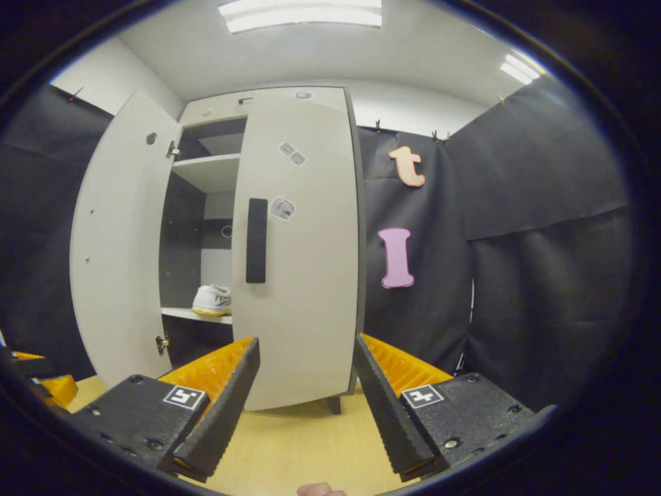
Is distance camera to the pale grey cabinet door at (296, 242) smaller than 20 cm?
no

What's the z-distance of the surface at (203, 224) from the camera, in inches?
Maybe 27.2 in.

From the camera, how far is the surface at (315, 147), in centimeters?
It's 45.6 cm away.

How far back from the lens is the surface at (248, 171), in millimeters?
Roughly 404 mm from the viewpoint.

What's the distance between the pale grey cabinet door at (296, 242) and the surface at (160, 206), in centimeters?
My estimate is 38.0 cm.

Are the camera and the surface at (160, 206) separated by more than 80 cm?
no

